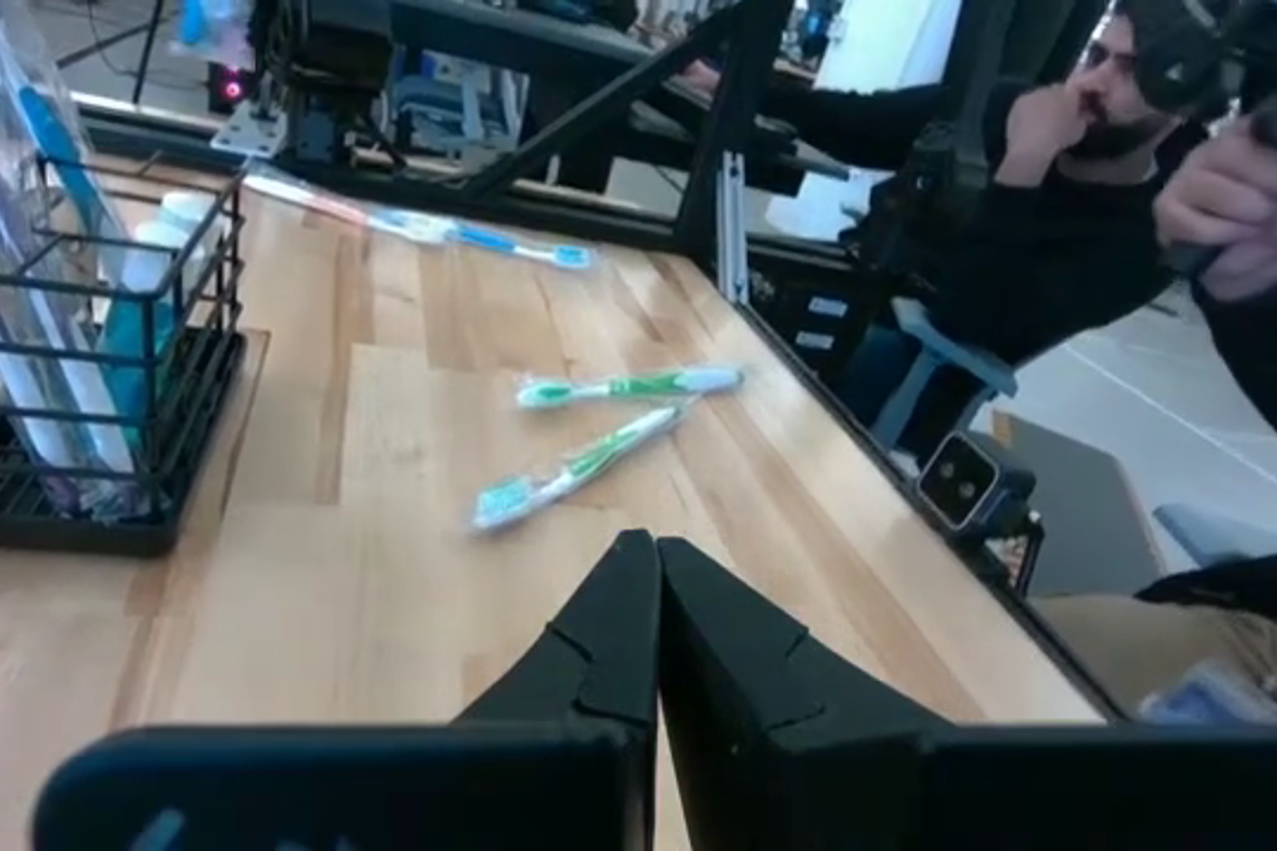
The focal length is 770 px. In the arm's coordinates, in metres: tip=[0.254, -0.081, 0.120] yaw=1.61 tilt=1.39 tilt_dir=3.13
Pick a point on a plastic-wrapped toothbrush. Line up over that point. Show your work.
Plastic-wrapped toothbrush: pixel (521, 495)
Going straight down, the gripper lands: below the picture
Offset right in the picture: about -0.003 m
Offset up in the picture: about 0.216 m
Picture right, in the arm's axes = (cos(yaw), sin(yaw)) = (cos(1.61), sin(1.61)) = (-0.039, 0.999)
Picture up, in the arm's axes = (-sin(yaw), cos(yaw)) = (-0.999, -0.039)
Move = offset right * picture right + offset up * picture up = -0.003 * (-0.039, 0.999) + 0.216 * (-0.999, -0.039) = (-0.216, -0.011) m
New position = tip + move = (0.254, -0.081) + (-0.216, -0.011) = (0.038, -0.092) m
Distance to move = sqrt((-0.216)^2 + (-0.011)^2) = 0.216 m
Already lined up (within 0.02 m)? 0.216 >= 0.02, so no
